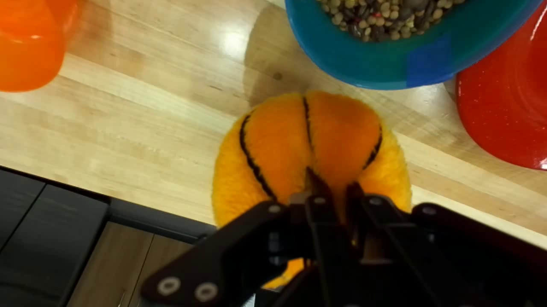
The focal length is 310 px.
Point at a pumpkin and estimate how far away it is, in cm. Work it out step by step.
Pixel: (282, 140)
Edges: (216, 160), (403, 154)
Span in the image = √((403 − 216)² + (160 − 154)²) = 187 px
Real span ≈ 9.8 cm
Distance from the camera = focal length × real span ÷ span in the image = 310 × 9.8 ÷ 187 = 16.2 cm
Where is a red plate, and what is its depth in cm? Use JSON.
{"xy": [509, 119], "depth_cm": 24.6}
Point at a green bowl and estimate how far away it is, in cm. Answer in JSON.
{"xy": [371, 63], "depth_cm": 19.0}
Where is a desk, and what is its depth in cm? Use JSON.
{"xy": [150, 128], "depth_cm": 29.9}
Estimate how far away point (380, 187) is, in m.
0.145
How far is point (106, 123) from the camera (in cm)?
29.9
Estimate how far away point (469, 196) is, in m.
0.344
